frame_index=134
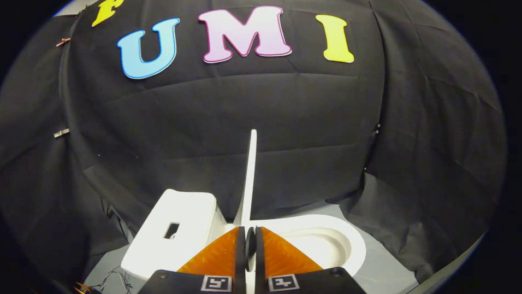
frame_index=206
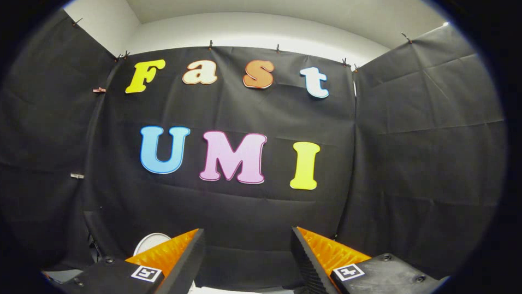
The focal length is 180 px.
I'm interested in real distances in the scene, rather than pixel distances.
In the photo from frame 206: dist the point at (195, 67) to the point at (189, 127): 472 mm.
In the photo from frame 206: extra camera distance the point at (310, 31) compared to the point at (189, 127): 301 mm.
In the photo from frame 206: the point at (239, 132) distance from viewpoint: 970 mm.
